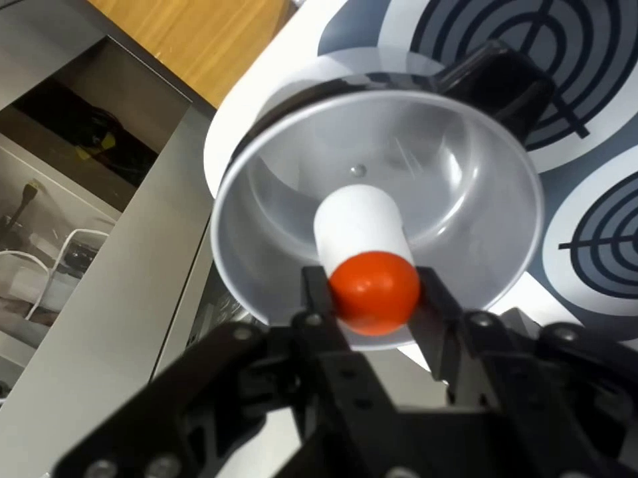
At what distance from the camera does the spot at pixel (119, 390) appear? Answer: 48 cm.
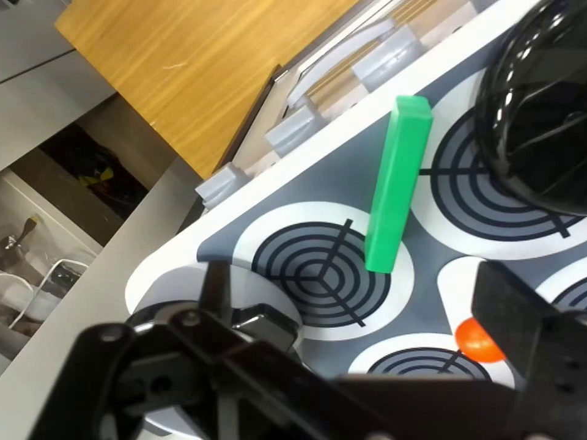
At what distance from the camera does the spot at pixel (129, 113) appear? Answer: 103 cm.
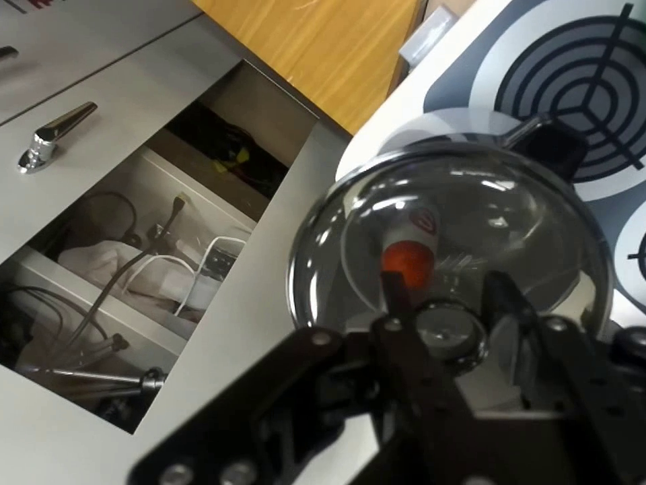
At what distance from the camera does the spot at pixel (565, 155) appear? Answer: 21 cm.
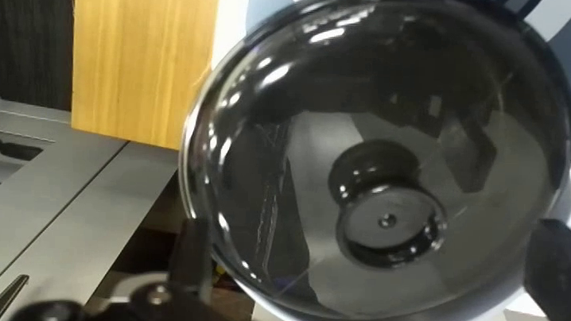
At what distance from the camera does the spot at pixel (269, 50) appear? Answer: 16 cm.
